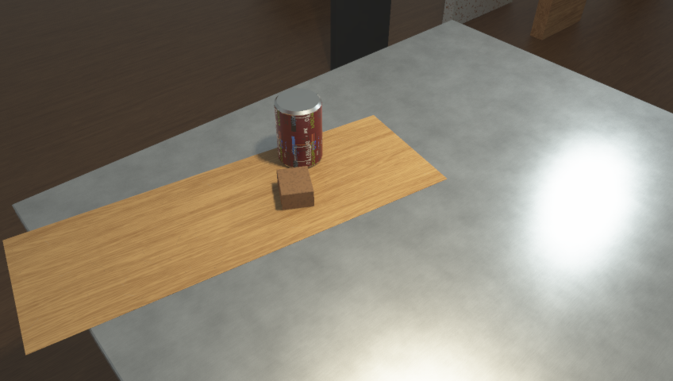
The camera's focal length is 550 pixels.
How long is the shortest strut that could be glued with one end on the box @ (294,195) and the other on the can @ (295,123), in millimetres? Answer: 28 mm
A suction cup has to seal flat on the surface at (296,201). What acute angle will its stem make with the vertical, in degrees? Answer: 90 deg
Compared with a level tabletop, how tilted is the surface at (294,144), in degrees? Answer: 90 deg
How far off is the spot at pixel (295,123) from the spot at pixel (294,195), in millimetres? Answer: 112 mm
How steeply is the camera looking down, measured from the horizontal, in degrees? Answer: 41 deg
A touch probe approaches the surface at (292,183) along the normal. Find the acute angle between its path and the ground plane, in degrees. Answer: 90 deg
